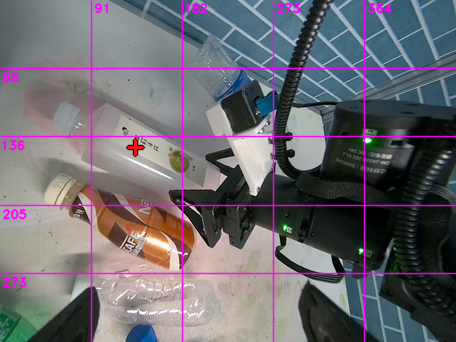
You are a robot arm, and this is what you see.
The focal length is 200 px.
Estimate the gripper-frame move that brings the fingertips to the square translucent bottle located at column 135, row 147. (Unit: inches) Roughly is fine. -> Left by 3 inches; up by 1 inch; forward by 6 inches
